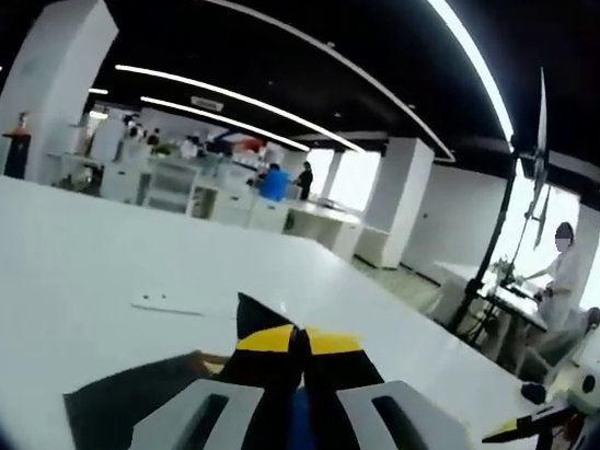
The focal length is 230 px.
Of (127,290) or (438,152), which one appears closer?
(127,290)

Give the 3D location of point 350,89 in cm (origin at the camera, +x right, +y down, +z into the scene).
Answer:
(83.3, -221.7, 327.2)

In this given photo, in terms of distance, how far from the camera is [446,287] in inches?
68.38

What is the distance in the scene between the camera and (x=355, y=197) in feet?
18.703

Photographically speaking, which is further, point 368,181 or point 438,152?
point 368,181

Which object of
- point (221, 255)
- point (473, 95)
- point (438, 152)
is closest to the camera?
point (221, 255)

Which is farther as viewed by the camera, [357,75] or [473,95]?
[357,75]

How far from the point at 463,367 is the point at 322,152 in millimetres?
6212

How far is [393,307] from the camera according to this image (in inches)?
24.16

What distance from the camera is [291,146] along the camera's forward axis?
20.234 ft

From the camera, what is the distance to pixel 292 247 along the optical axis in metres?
0.919

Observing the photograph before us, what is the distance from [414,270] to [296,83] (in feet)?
14.543

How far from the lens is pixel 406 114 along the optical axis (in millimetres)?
3377

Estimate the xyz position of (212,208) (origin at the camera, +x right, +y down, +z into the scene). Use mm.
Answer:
(-842, -161, 2143)

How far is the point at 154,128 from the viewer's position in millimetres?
5397

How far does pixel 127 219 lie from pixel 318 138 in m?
6.025

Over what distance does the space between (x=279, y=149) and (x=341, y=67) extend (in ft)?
11.634

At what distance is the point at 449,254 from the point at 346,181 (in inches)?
125.63

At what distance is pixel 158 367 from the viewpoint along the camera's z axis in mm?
196

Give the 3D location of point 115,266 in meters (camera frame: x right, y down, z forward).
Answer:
(-0.364, 0.081, 0.346)

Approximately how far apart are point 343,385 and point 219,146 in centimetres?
656.2

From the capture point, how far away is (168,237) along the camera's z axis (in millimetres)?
594

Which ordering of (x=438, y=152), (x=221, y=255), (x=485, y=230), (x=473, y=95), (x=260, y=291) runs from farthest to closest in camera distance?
(x=438, y=152), (x=485, y=230), (x=473, y=95), (x=221, y=255), (x=260, y=291)
